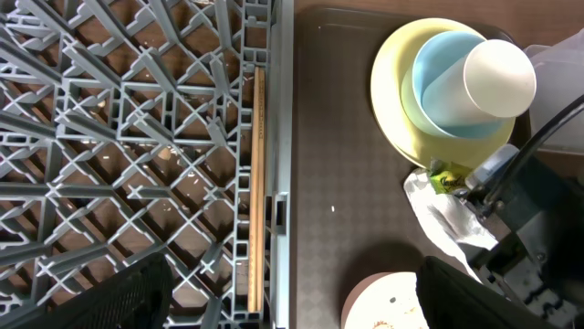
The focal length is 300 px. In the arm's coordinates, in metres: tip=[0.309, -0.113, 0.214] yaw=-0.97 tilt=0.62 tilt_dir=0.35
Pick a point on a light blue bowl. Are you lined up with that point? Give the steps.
Light blue bowl: at (451, 44)
Going straight down, the gripper lands at: (256, 226)
Gap right in the picture ≈ 0.200 m
Gap up in the picture ≈ 0.193 m
Picture right, in the arm's axes = (cos(yaw), sin(yaw)) = (cos(-0.97), sin(-0.97)) = (0.565, -0.825)
Picture up, in the arm's axes = (-sin(yaw), cos(yaw)) = (0.825, 0.565)
Move = gap right × picture right + gap up × picture up = 0.200 × (0.565, -0.825) + 0.193 × (0.825, 0.565) = (0.272, -0.056) m
Goal = tip + move = (0.309, -0.113) + (0.272, -0.056) = (0.581, -0.169) m
Distance to move = √(0.272² + (-0.056)²) = 0.278 m
Lined up (within 0.02 m)? 0.278 ≥ 0.02, so no
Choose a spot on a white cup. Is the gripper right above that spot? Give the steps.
White cup: at (481, 92)
Going straight down, the gripper lands at: (256, 226)
Gap right in the picture ≈ 0.194 m
Gap up in the picture ≈ 0.123 m
Picture right, in the arm's axes = (cos(yaw), sin(yaw)) = (cos(-0.97), sin(-0.97)) = (0.565, -0.825)
Picture up, in the arm's axes = (-sin(yaw), cos(yaw)) = (0.825, 0.565)
Move = gap right × picture right + gap up × picture up = 0.194 × (0.565, -0.825) + 0.123 × (0.825, 0.565) = (0.211, -0.091) m
Goal = tip + move = (0.309, -0.113) + (0.211, -0.091) = (0.520, -0.204) m
Distance to move = √(0.211² + (-0.091)²) = 0.230 m
Lined up (within 0.02 m)? 0.230 ≥ 0.02, so no
